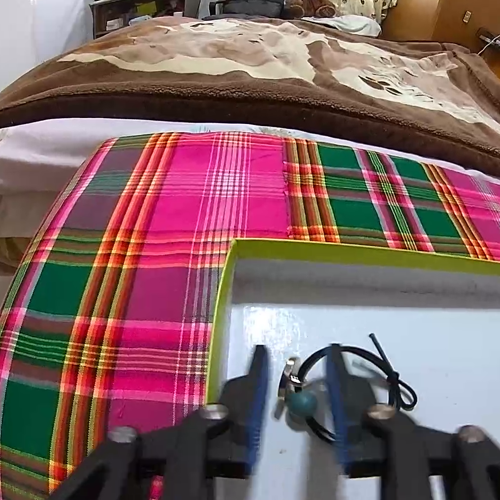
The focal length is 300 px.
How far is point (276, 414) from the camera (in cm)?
12.5
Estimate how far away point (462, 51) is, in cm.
120.1
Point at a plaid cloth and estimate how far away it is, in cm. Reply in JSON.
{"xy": [102, 333], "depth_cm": 13.1}
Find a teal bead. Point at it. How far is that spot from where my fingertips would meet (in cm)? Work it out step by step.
Where the fingertips would meet: pixel (295, 354), depth ≈ 13.1 cm
Teal bead: pixel (301, 404), depth ≈ 11.8 cm
Forward = object depth - fingertip depth = 11.8 - 13.1 = -1.3 cm
Right of the fingertips ≈ 0.3 cm
Down from the fingertips ≈ 1.9 cm
Total distance = √(forward² + right² + down²) = √((-1.3)² + 0.3² + 1.9²) = 2.3 cm
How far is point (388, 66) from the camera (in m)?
0.87
